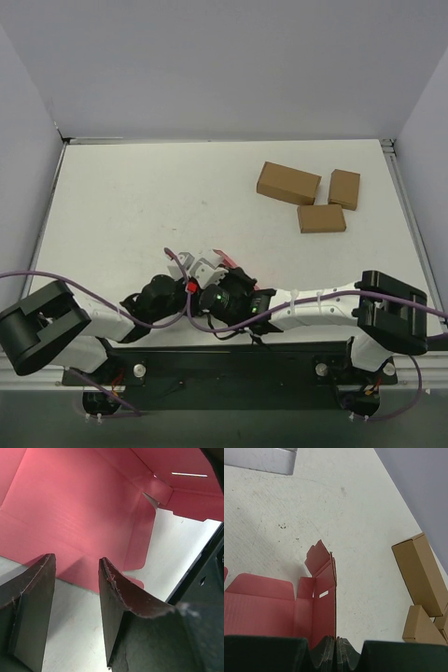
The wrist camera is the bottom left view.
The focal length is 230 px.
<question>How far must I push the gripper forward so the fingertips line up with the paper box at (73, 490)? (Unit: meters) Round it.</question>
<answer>0.05</answer>
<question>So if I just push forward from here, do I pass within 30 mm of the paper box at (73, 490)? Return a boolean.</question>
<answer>True</answer>
